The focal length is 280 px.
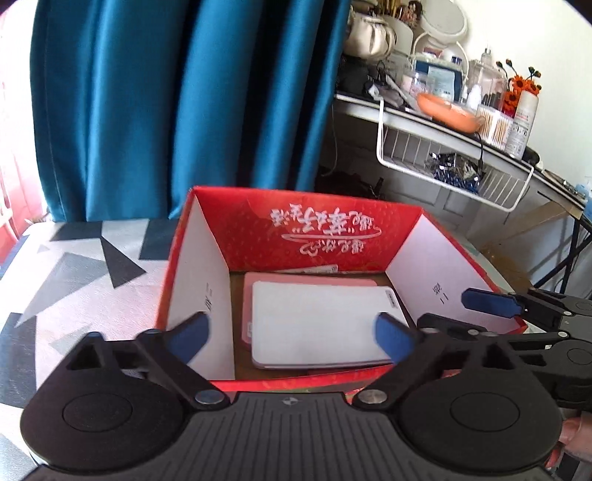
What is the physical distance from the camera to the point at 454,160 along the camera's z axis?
1.660 ft

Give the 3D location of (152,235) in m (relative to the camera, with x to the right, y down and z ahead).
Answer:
(-0.225, -0.024, 0.412)

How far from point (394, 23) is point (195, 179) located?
0.724m

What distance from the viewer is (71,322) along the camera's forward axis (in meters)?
0.247

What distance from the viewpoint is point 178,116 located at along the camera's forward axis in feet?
1.135

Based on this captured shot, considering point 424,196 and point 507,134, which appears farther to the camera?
point 424,196

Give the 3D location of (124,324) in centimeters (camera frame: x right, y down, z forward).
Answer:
(-19.1, 8.5, 26.9)

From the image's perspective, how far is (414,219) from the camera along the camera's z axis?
36.2 centimetres

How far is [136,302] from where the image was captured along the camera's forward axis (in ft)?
0.981

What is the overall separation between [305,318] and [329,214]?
0.424 ft

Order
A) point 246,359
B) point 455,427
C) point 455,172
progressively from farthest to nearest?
point 455,172, point 246,359, point 455,427

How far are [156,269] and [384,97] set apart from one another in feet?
1.631

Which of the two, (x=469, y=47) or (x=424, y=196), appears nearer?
(x=469, y=47)

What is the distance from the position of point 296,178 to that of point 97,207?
0.370m

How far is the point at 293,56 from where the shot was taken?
33.9cm

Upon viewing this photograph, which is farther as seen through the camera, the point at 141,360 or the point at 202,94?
the point at 202,94

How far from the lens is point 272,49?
33.8 cm

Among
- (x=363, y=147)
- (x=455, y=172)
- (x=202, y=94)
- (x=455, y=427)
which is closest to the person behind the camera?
(x=455, y=427)

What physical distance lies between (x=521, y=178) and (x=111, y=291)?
0.756 m

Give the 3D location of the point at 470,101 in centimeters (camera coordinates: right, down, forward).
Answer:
(52.7, -43.7, 59.5)

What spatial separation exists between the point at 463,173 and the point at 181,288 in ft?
1.980

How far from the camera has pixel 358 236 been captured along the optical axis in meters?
0.359

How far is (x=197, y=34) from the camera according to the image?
0.869 feet
